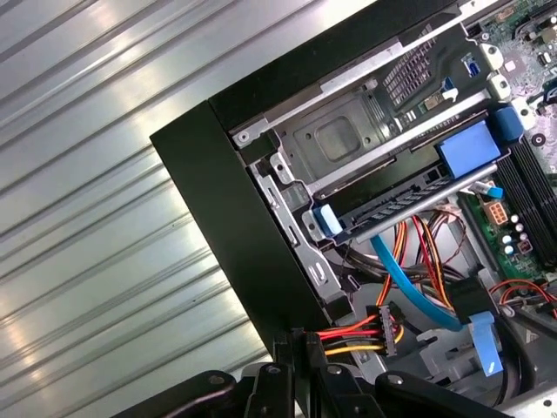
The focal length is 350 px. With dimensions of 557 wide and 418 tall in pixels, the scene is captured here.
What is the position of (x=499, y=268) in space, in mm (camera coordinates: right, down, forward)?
(214, 53, 331)

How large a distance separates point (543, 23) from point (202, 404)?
39.9 centimetres

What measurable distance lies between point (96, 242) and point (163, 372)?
0.156m

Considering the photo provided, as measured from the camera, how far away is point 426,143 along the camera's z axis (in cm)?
18.6

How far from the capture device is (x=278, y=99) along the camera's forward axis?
0.559ft

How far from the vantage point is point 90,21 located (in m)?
0.345

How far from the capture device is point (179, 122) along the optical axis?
0.568 ft

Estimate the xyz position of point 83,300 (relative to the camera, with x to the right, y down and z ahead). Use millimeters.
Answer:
(-210, 93, 367)

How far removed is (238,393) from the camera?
4.04 inches

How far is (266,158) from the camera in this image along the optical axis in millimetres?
185

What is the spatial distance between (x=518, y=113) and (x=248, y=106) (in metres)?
0.140

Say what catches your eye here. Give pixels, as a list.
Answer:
- blue ribbon cable (403,280)

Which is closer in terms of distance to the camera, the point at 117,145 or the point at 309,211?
the point at 309,211

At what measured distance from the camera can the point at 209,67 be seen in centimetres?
34.5

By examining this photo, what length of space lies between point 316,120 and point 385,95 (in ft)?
0.223

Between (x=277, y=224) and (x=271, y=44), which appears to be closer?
(x=277, y=224)

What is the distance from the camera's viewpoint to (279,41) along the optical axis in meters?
0.340

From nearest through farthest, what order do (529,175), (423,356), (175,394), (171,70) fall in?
1. (175,394)
2. (423,356)
3. (529,175)
4. (171,70)
